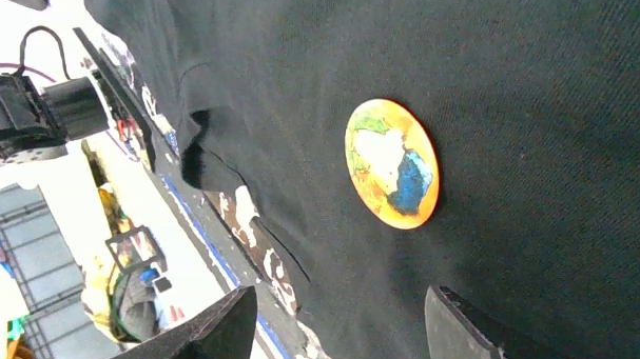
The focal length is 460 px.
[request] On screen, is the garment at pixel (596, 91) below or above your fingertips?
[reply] The garment at pixel (596, 91) appears above the fingertips in the shot.
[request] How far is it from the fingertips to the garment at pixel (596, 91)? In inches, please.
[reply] Distance is 3.6 in.
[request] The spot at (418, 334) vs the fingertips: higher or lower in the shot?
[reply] In the shot, the spot at (418, 334) appears lower than the fingertips.
